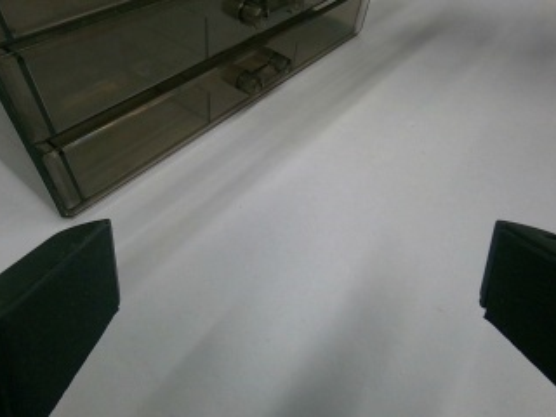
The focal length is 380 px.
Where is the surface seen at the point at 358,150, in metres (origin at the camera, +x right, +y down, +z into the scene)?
(0.043, -0.031, 0.202)

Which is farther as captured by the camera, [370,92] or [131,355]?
[370,92]

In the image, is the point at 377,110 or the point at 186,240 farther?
the point at 377,110

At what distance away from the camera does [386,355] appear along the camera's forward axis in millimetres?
136

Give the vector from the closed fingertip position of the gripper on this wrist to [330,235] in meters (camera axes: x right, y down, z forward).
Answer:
(0.017, 0.004, 0.052)

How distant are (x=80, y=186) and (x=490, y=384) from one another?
0.170 m

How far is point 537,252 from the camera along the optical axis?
7.0 cm

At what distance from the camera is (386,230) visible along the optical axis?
171mm

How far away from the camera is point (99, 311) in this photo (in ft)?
0.254

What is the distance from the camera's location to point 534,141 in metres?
0.227

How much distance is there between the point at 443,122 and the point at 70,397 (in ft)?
0.744

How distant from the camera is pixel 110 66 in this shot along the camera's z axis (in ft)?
0.424

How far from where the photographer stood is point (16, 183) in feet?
0.527

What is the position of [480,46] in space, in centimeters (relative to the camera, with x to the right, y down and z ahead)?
(15.7, -12.6, 29.6)

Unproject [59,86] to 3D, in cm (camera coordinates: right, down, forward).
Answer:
(-7.0, -3.9, 11.8)

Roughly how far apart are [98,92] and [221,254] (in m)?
0.075

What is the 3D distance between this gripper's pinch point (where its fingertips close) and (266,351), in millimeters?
47

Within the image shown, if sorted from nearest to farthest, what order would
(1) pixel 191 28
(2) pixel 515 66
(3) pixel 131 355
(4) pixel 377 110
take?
(3) pixel 131 355 < (1) pixel 191 28 < (4) pixel 377 110 < (2) pixel 515 66

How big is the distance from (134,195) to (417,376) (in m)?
0.133

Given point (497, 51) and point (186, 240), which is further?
point (497, 51)

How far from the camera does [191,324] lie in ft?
0.439

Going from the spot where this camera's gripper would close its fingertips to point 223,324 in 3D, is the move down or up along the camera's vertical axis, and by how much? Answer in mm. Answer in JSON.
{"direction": "down", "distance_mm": 34}

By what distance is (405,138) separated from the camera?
21.3cm

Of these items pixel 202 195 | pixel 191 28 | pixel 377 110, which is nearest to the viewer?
pixel 191 28

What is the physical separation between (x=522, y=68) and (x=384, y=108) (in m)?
0.134

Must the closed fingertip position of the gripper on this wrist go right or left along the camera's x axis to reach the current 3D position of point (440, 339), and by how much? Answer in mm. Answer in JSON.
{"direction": "right", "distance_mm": 55}
